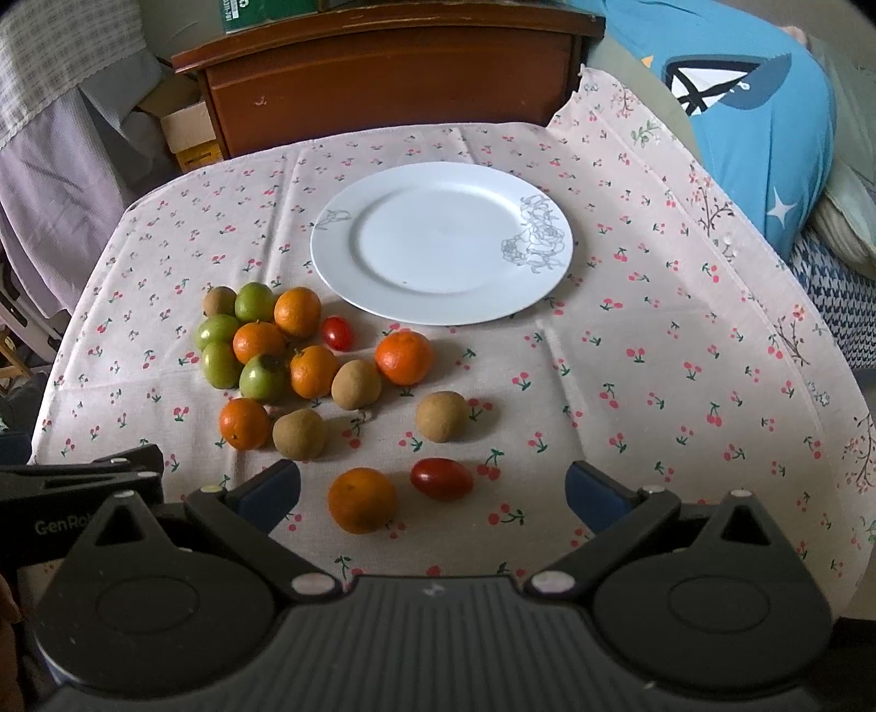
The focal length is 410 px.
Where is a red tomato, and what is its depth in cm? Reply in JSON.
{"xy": [439, 478], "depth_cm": 19.0}
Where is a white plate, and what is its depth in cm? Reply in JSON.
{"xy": [418, 243], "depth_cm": 30.7}
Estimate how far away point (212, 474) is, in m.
0.208
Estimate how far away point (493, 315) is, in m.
0.254
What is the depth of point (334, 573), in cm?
17.8
